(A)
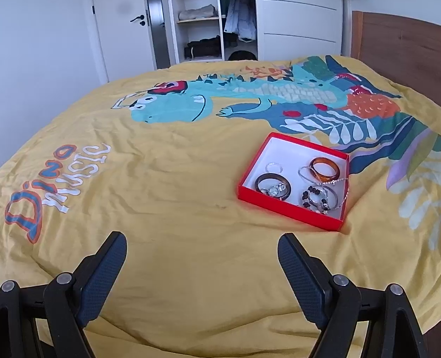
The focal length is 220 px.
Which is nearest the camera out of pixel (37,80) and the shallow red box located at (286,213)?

The shallow red box located at (286,213)

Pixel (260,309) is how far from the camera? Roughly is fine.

260mm

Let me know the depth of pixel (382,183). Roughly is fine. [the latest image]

394mm

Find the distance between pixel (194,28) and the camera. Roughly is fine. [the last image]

1748mm

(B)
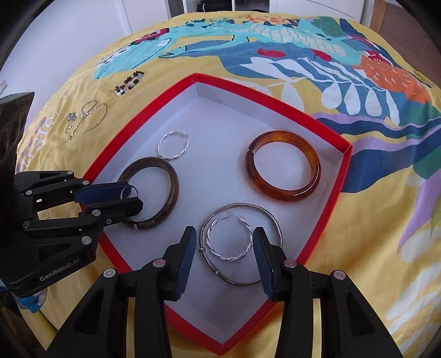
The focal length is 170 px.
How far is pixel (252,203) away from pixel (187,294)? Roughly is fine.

98mm

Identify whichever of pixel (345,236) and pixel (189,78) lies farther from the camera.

Pixel (189,78)

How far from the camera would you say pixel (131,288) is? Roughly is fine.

62mm

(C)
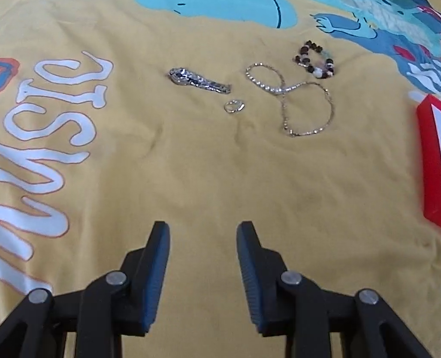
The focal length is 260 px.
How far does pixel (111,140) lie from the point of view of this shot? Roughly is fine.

223mm

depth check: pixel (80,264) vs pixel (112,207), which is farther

Pixel (112,207)

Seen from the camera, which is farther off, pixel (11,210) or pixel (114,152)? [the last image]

Pixel (114,152)

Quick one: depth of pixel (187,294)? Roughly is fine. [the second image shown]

121mm

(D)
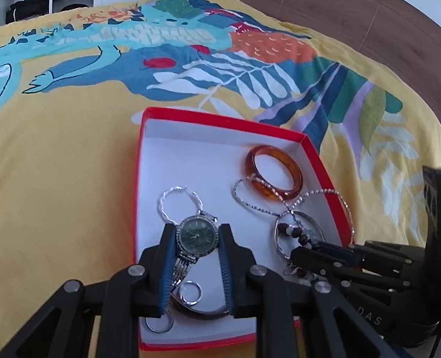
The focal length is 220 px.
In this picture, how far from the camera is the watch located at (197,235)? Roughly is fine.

112mm

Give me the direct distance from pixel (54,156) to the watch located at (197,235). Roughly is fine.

177mm

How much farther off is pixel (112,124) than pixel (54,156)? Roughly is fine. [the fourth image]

47mm

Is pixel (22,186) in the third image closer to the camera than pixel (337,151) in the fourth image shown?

Yes

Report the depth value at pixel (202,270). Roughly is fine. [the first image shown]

306mm

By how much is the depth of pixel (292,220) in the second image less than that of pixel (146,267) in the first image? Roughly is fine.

171mm

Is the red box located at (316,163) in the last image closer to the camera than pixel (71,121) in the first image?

Yes

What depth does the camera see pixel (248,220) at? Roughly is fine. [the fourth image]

203mm

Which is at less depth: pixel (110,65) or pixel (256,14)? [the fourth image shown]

Pixel (110,65)

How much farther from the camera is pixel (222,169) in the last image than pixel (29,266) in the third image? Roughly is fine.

83mm

